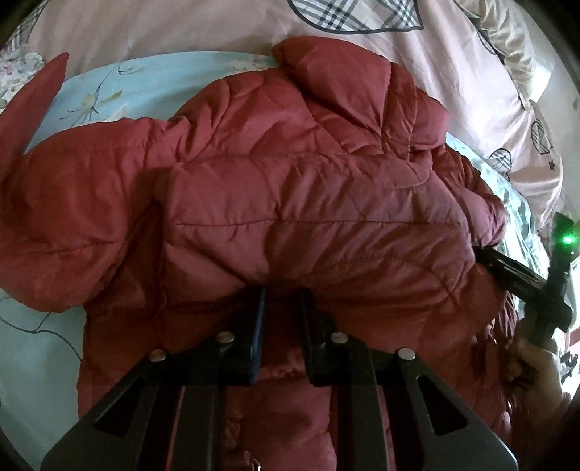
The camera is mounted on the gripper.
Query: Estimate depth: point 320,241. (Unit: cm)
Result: 11.1 cm
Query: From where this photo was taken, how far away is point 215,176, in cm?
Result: 10.5 cm
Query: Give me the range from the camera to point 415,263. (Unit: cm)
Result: 11.5 cm
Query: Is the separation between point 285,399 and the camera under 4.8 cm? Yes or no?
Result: no
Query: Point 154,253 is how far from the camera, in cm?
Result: 10.6 cm
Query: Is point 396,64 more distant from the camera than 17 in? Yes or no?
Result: no
